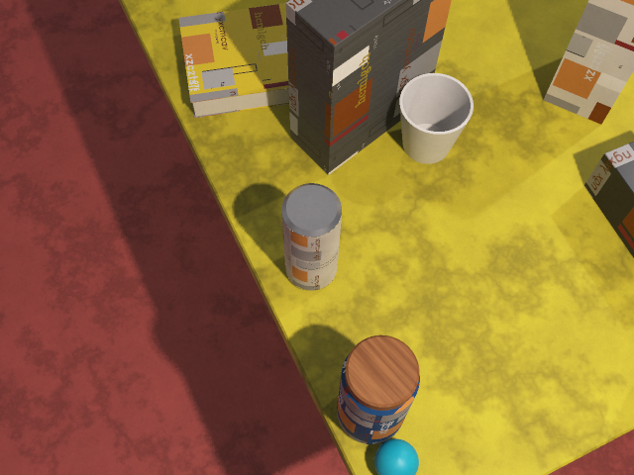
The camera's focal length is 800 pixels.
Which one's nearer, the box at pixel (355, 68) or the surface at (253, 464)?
box at pixel (355, 68)
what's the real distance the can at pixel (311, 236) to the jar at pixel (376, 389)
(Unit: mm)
147
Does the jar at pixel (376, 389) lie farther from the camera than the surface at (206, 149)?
No.
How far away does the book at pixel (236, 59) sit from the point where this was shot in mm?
892
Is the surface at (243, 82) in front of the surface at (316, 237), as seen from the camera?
No.
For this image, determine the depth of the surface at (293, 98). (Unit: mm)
807
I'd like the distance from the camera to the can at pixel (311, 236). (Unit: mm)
688
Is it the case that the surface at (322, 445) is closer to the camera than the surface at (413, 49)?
No.
